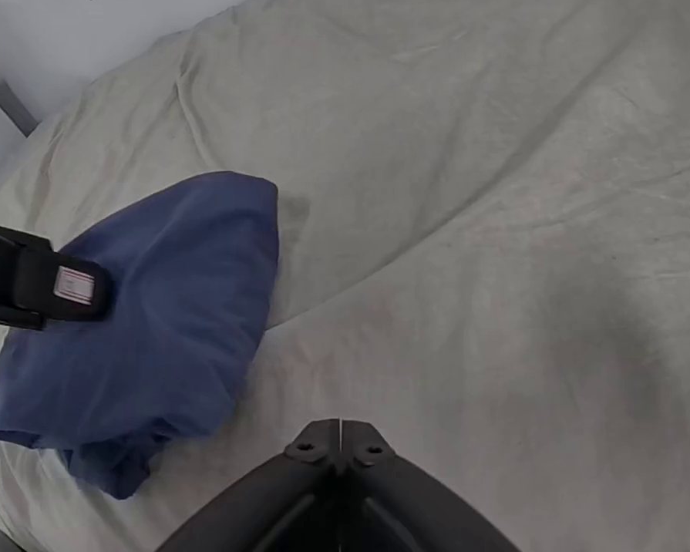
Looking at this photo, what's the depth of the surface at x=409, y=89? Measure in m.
0.323 m.
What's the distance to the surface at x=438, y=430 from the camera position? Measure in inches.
6.8 in.
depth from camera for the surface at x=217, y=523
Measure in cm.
6.4 cm.
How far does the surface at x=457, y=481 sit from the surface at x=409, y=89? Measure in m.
0.281 m.
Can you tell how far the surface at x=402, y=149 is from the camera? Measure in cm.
28.6 cm.
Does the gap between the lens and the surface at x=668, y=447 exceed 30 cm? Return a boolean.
False
